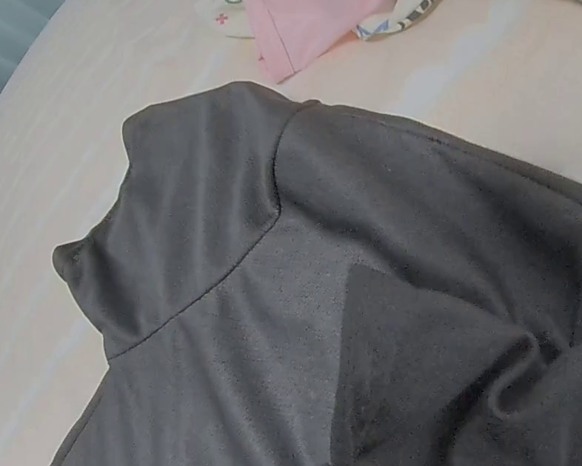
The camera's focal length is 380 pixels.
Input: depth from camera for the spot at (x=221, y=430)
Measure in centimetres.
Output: Roughly 15.0 cm.
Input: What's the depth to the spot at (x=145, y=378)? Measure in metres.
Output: The depth is 0.185 m.
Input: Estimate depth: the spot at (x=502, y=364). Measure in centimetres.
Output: I'd say 9.7 cm.
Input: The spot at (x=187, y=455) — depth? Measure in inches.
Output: Close to 6.2 in.
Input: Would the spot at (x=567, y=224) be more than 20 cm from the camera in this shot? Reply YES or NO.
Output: NO
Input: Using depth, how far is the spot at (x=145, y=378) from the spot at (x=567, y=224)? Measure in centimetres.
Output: My estimate is 19.8 cm.
